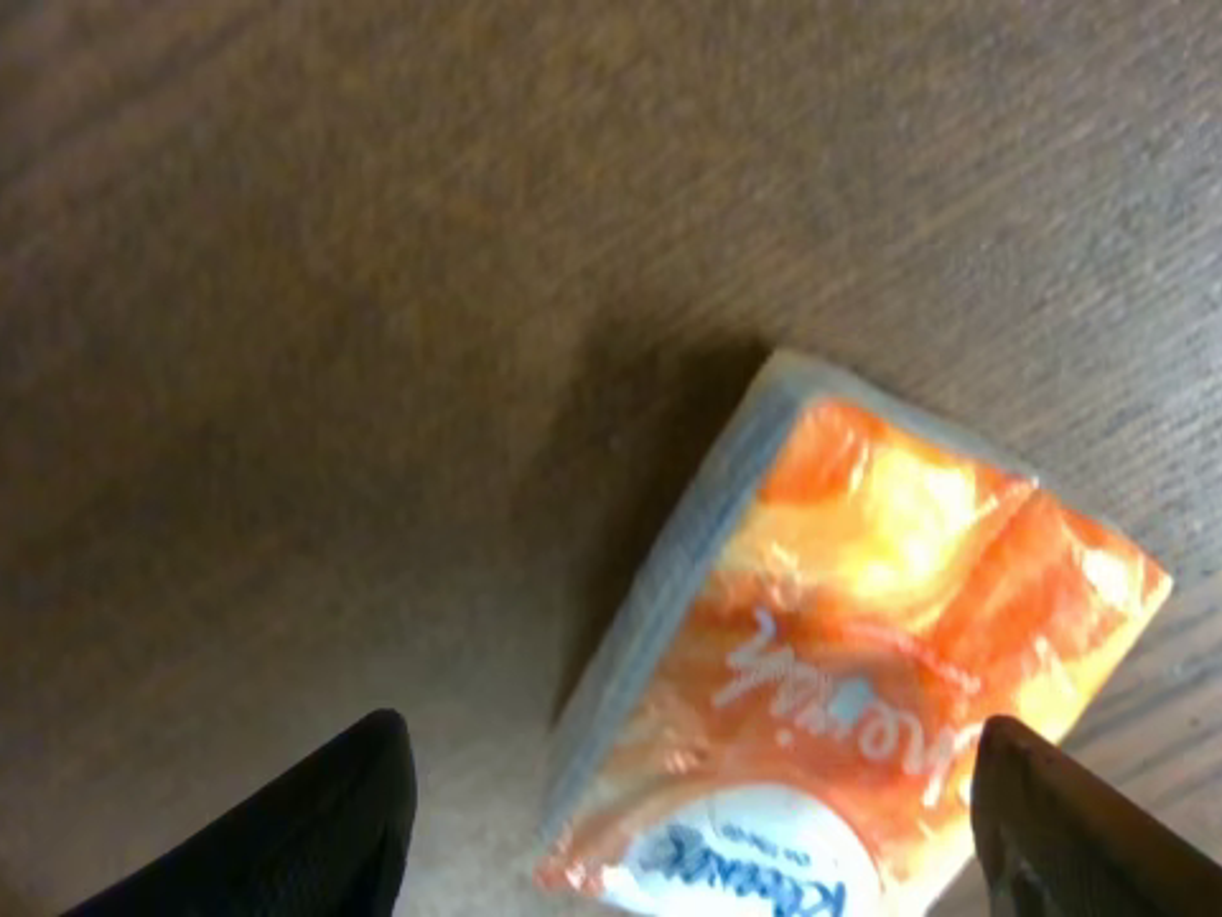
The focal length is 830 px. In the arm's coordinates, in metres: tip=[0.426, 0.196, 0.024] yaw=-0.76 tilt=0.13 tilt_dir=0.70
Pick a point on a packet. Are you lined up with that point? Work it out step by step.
Packet: at (879, 599)
Spot straight below the gripper: (685, 735)
Error right in the image ≈ 0.023 m
Error up in the image ≈ 0.018 m
Image right, in the arm's axes = (cos(yaw), sin(yaw)) = (cos(-0.76), sin(-0.76)) = (0.725, -0.689)
Image up, in the arm's axes = (-sin(yaw), cos(yaw)) = (0.689, 0.725)
Move = error right × image right + error up × image up = 0.023 × (0.725, -0.689) + 0.018 × (0.689, 0.725) = (0.029, -0.003) m
Target = tip + move = (0.426, 0.196) + (0.029, -0.003) = (0.455, 0.193) m
Length of the move = √(0.029² + (-0.003)²) = 0.029 m
Lined up (within 0.02 m)? 0.029 ≥ 0.02, so no
